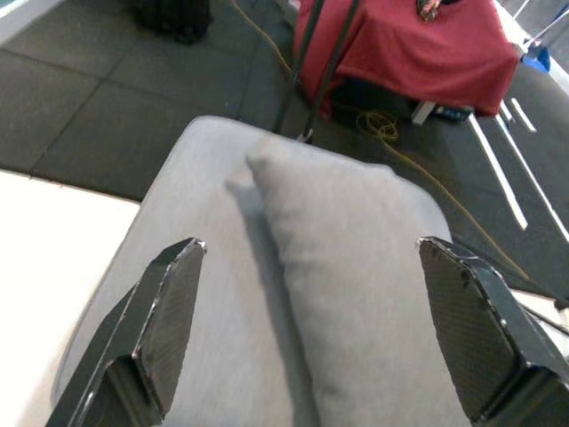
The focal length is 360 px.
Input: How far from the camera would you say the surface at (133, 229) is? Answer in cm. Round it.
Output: 56 centimetres
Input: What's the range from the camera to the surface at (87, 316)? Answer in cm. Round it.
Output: 46 centimetres
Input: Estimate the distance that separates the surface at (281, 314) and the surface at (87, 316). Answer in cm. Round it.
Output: 25 centimetres
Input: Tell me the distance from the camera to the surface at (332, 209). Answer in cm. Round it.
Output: 50 centimetres
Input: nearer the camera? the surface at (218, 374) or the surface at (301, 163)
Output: the surface at (218, 374)
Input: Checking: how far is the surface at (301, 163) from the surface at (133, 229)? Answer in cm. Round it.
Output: 27 centimetres
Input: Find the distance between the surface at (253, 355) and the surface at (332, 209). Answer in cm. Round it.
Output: 22 centimetres
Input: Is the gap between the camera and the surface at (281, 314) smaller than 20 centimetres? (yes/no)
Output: no
